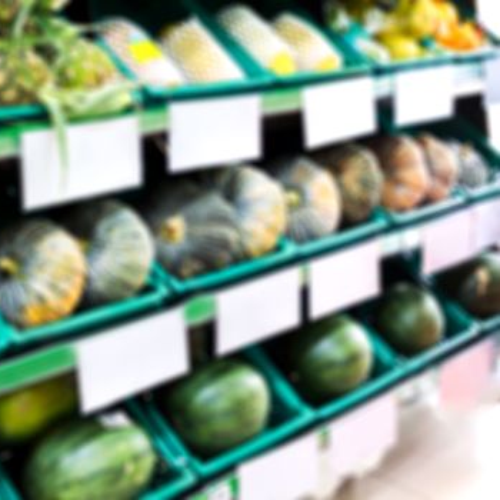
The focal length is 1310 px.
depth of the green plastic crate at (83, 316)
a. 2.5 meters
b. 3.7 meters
a.

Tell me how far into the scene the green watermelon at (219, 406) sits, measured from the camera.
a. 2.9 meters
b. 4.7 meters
a.

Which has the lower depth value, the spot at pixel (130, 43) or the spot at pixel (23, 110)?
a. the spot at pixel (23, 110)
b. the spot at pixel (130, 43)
a.

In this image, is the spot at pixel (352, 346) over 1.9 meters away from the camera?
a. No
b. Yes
b.

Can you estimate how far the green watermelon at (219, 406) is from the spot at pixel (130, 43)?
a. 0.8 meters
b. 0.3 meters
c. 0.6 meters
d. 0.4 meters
a.

